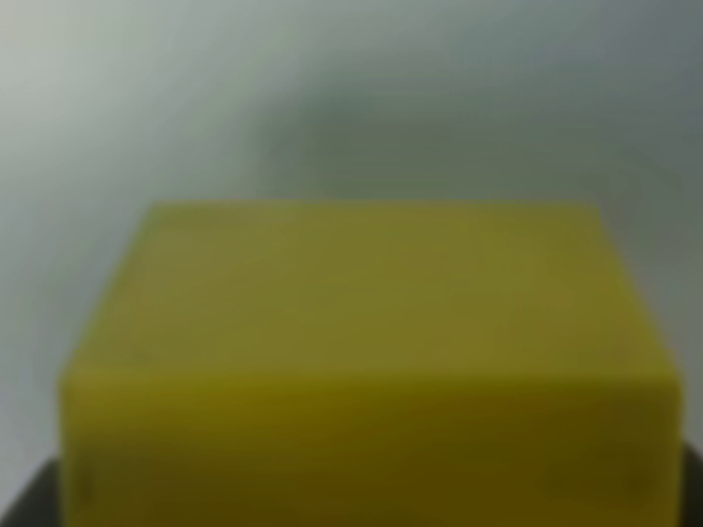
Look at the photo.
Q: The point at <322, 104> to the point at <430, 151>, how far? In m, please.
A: roughly 0.012 meters
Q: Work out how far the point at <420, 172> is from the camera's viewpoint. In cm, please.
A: roughly 14.2 centimeters
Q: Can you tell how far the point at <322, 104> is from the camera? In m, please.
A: roughly 0.139 meters
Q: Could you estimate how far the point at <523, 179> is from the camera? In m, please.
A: roughly 0.143 meters
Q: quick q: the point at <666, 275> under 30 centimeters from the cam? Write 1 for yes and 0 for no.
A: 1
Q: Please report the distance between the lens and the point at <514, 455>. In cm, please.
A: roughly 9.6 centimeters
